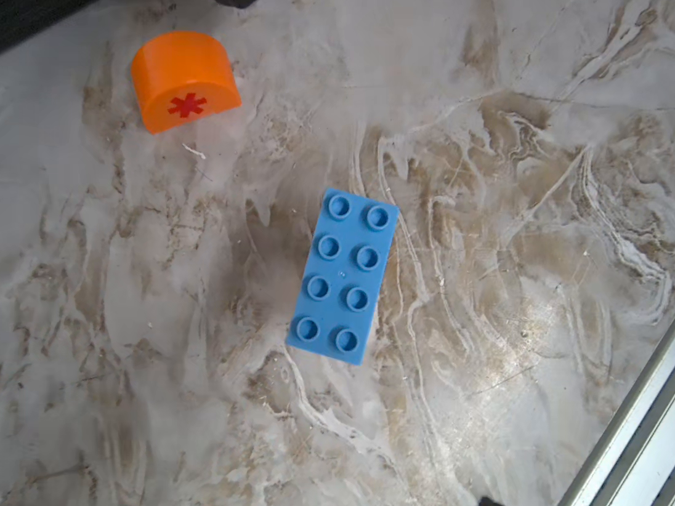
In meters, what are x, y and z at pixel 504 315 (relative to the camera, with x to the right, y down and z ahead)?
(0.104, 0.038, 0.267)

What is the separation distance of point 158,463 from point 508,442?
0.712 ft

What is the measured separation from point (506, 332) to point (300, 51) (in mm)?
219

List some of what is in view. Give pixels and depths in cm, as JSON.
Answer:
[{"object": "orange dome", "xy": [185, 81], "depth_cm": 24.4}]

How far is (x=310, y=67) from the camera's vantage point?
0.950 feet

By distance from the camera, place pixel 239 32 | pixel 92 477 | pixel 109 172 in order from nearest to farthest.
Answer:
pixel 92 477, pixel 109 172, pixel 239 32

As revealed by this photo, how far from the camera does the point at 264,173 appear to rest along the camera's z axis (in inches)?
10.86

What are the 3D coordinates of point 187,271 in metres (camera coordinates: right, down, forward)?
(-0.098, 0.012, 0.263)

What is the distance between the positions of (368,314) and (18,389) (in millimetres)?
234

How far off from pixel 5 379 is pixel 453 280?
0.293 meters

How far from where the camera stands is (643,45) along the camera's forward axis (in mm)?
301

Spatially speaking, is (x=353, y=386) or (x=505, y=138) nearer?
(x=353, y=386)

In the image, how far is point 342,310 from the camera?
0.596ft

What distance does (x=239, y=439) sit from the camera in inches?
9.71

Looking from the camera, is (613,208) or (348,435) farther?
(613,208)

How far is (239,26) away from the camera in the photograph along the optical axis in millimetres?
292

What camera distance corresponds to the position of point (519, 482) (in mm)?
251

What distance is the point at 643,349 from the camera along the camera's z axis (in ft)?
0.880
